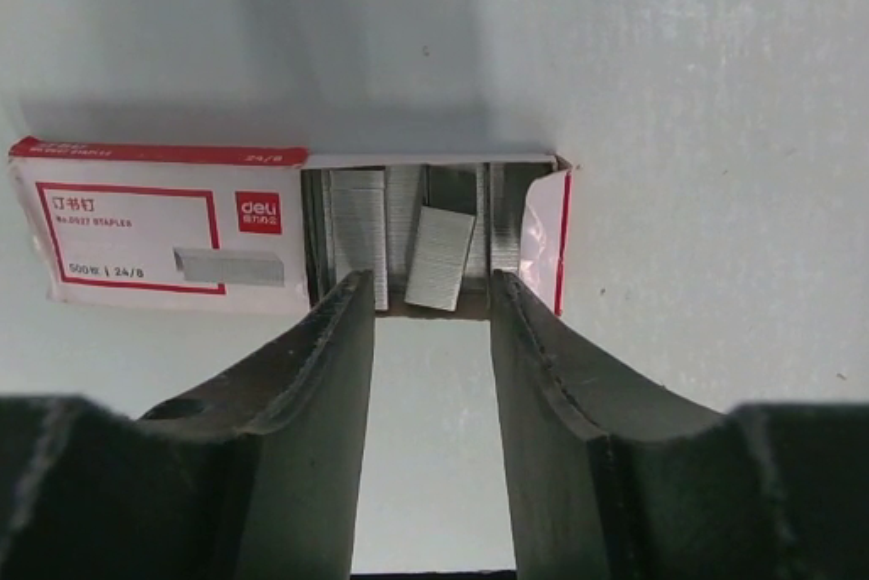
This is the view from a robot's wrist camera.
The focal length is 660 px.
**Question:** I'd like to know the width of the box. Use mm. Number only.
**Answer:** 39

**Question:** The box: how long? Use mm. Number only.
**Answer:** 126

